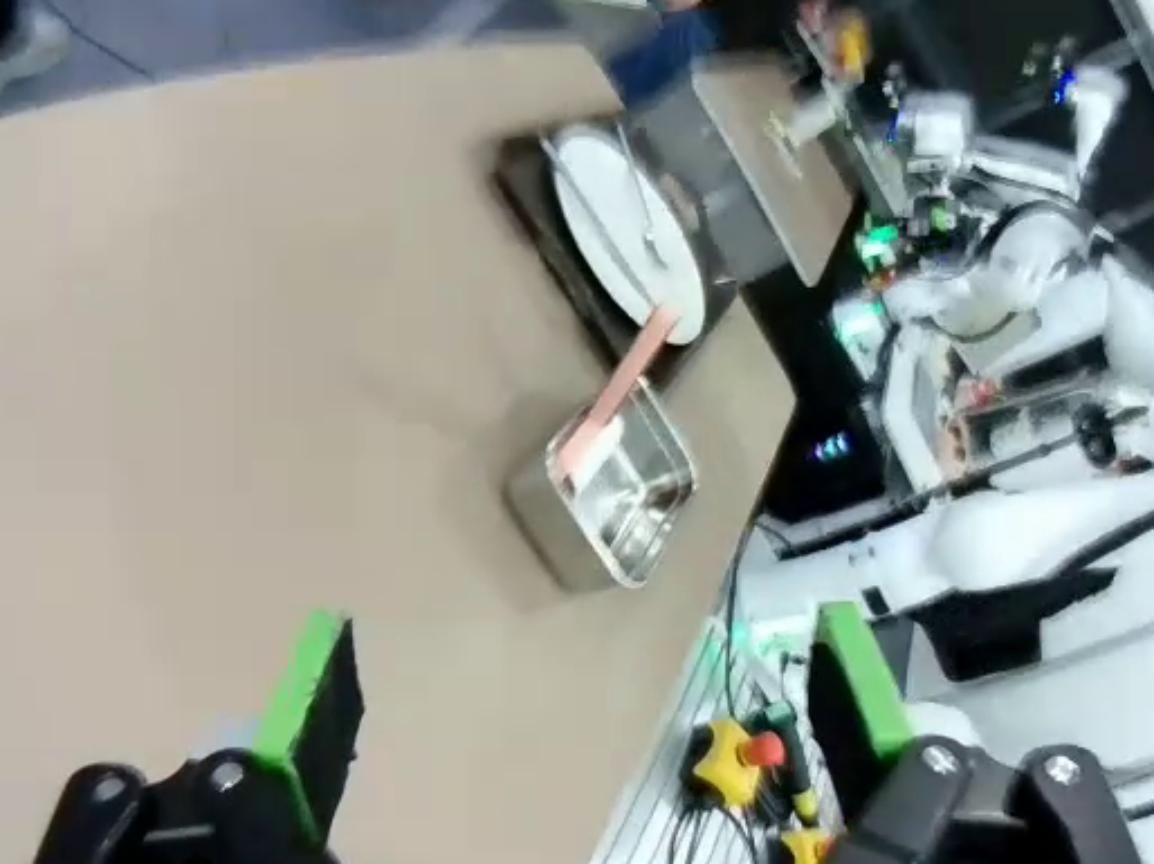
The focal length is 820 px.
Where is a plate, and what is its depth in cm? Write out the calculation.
Position in the image: (591, 153)
Edge pixels: (564, 130), (693, 338)
Size in pixels = √((693 − 564)² + (338 − 130)²) = 245 px
Actual size ≈ 26.6 cm
Depth = focal length × actual size ÷ size in pixels = 820 × 26.6 ÷ 245 = 89.0 cm
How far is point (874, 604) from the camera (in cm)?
99.4
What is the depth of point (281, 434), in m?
0.450
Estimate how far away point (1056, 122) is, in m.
3.811
